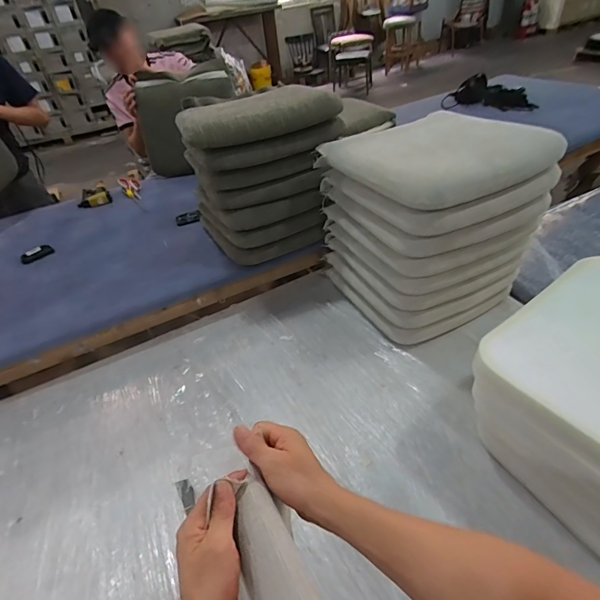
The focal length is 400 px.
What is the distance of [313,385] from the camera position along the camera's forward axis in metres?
1.089

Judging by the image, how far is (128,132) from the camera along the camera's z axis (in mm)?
2054

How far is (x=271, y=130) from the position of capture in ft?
3.460

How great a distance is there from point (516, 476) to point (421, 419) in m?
0.219

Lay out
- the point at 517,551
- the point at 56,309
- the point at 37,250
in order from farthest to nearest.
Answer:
1. the point at 37,250
2. the point at 56,309
3. the point at 517,551

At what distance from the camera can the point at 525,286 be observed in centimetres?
120.7

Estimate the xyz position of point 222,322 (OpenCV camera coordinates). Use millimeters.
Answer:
(-256, 75, 1310)

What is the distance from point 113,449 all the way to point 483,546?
0.926 metres

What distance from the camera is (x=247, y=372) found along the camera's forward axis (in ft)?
3.708

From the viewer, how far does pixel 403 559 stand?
0.389 m

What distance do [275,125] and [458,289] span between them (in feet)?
2.163

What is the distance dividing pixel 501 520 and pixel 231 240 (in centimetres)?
99.1

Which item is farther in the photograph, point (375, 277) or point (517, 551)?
point (375, 277)

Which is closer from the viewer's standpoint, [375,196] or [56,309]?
[375,196]

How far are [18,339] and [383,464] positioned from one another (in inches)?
43.41

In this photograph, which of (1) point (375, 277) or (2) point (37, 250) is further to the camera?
(2) point (37, 250)

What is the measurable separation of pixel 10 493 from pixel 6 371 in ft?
1.341

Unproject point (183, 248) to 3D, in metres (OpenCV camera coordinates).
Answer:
(-0.411, -0.182, 1.405)

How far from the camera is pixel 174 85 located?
1699mm

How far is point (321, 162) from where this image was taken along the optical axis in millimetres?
1087

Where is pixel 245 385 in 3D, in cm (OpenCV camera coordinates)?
(-15.2, 23.6, 110.0)

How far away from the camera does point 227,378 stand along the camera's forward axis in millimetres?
1118

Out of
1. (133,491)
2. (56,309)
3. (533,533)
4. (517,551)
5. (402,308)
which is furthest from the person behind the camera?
(56,309)
